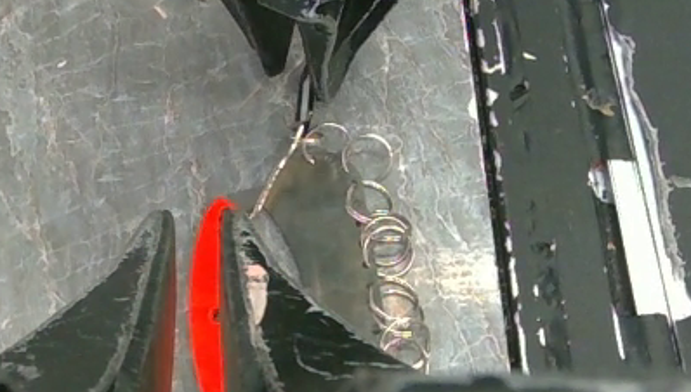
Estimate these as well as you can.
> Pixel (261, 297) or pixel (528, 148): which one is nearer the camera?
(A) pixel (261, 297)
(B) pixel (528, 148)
(A) pixel (261, 297)
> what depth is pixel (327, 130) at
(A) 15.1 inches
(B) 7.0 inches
(A) 15.1 inches
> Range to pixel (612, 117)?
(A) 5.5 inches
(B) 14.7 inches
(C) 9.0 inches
(B) 14.7 inches
